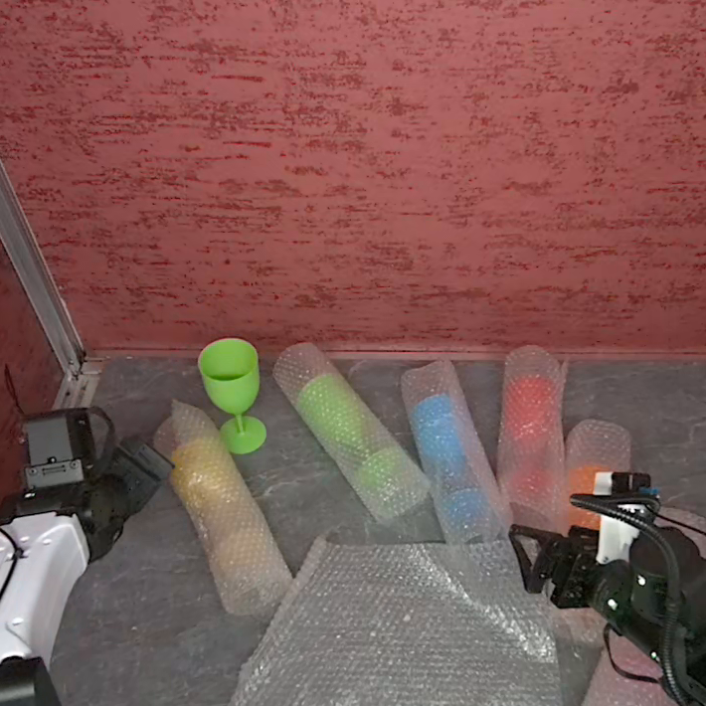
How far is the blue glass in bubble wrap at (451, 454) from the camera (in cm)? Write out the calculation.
Physical size ~ 10.4 cm
Endpoints: (417, 466), (485, 441)
Size in pixels = sqrt((485 - 417)**2 + (466 - 441)**2) = 72 px
Focal length ~ 720 px
Distance from the camera = focal length * physical size / size in pixels = 720 * 10.4 / 72 = 104.0 cm
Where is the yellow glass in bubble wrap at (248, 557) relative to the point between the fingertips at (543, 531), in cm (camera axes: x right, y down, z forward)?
-34.8, 4.6, 9.1
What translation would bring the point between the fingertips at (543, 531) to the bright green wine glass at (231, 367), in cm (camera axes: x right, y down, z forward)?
-40.0, -20.3, 23.7
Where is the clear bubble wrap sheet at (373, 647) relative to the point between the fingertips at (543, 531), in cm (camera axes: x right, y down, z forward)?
-19.2, 16.1, 10.0
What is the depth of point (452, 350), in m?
1.26
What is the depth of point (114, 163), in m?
0.98
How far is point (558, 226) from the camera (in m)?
1.06
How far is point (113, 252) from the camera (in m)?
1.10
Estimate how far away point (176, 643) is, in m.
0.92
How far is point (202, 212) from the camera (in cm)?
104.1
